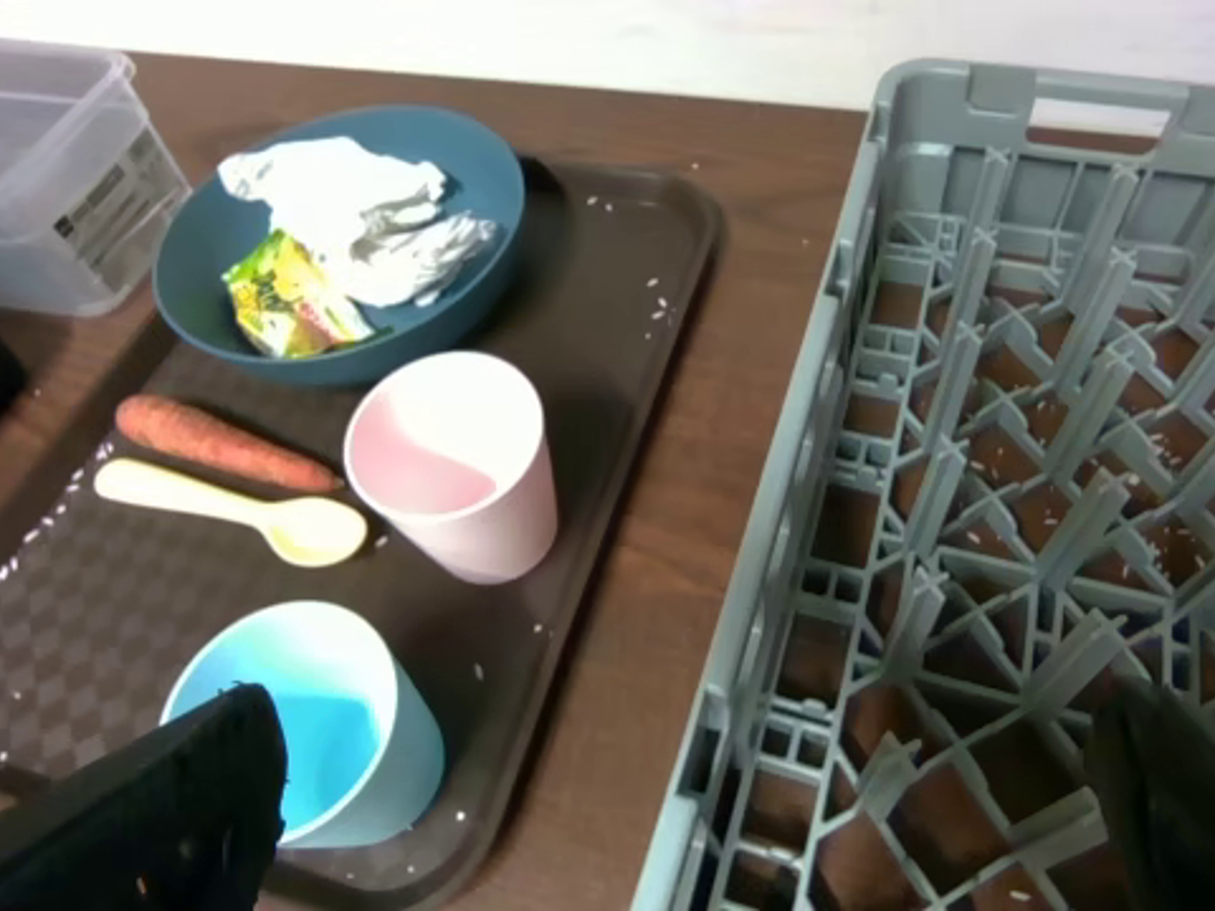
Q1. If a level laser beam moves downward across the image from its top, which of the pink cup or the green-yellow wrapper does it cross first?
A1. the green-yellow wrapper

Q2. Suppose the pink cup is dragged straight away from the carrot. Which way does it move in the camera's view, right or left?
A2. right

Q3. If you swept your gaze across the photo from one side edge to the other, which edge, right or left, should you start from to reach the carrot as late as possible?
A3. right

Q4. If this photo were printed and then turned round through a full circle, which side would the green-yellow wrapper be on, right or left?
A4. left

